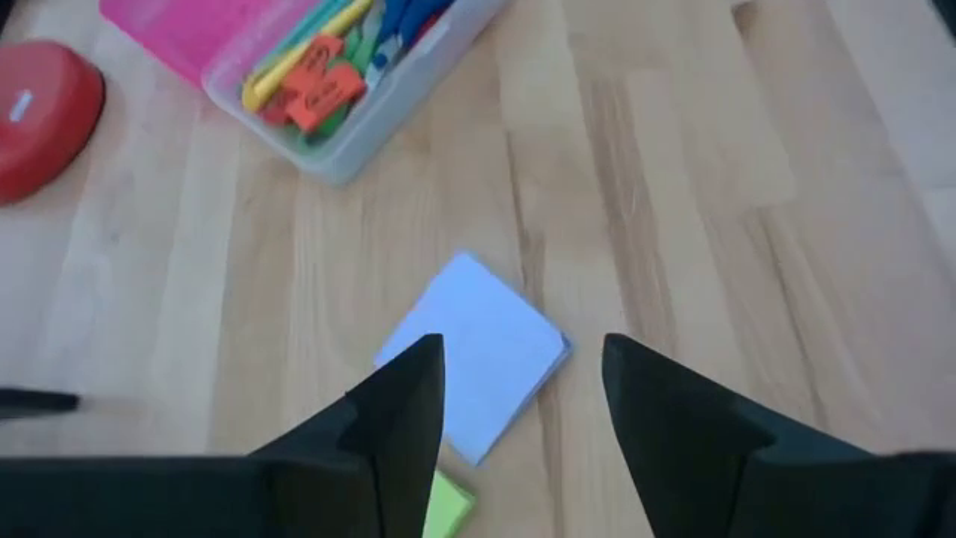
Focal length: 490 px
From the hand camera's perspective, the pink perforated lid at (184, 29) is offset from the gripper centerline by 11 cm up.
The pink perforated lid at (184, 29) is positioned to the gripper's left.
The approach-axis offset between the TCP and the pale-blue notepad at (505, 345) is 11 cm.
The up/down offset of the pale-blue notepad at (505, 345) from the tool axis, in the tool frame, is 6 cm down.
